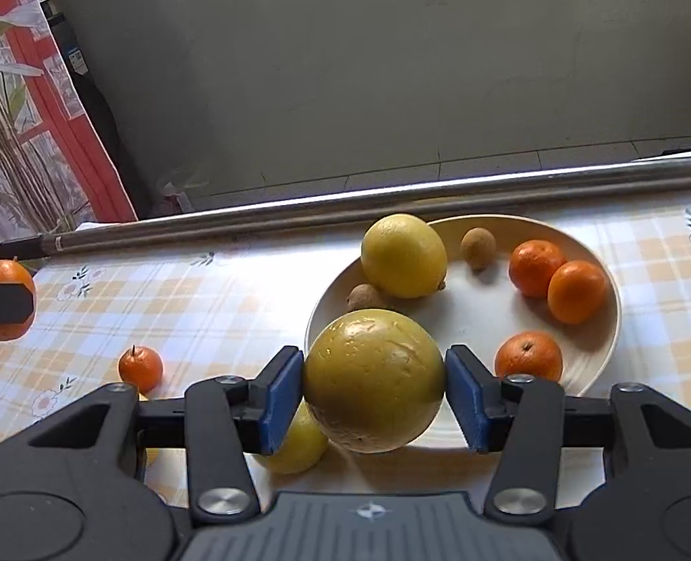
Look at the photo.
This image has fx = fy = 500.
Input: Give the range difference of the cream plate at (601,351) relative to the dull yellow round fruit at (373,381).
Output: 5.1 inches.
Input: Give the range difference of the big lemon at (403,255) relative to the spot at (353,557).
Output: 10.8 inches.
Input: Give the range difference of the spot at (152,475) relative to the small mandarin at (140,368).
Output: -2.1 inches.
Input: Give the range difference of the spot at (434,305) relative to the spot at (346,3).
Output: -34.2 inches.
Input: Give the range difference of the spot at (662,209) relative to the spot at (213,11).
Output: -37.4 inches.
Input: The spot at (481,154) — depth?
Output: 56.1 inches.
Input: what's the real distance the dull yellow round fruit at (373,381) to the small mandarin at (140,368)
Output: 11.0 inches.
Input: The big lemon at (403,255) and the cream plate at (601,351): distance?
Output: 5.5 inches.
